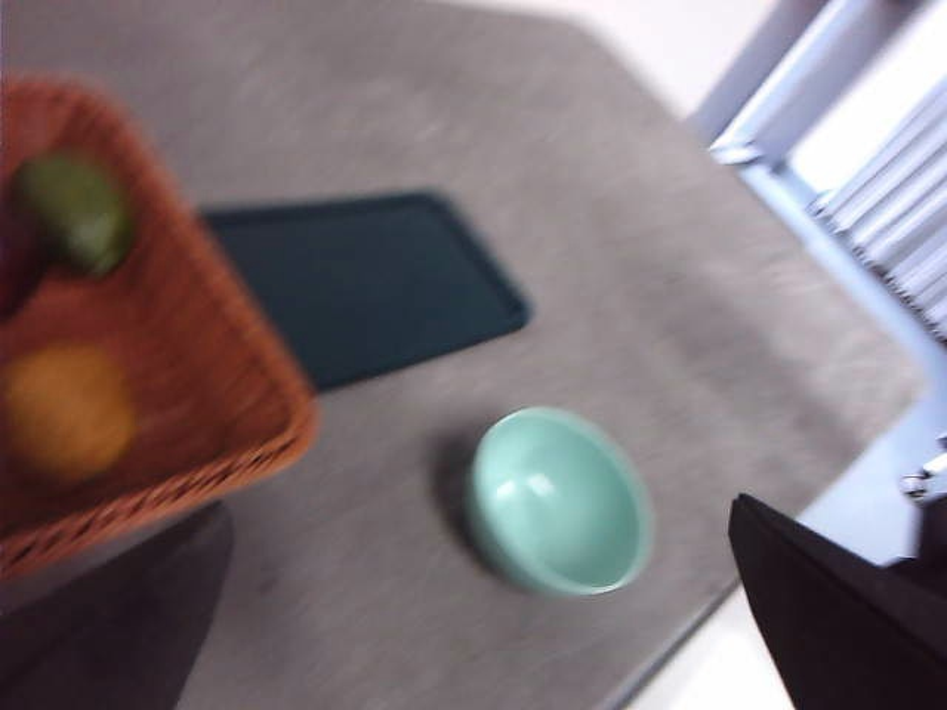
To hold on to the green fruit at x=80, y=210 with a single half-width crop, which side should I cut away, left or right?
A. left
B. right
B
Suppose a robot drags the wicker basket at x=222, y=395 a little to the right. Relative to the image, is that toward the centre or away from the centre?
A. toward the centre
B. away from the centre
A
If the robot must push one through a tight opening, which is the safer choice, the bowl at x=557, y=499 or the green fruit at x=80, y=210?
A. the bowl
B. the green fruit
B
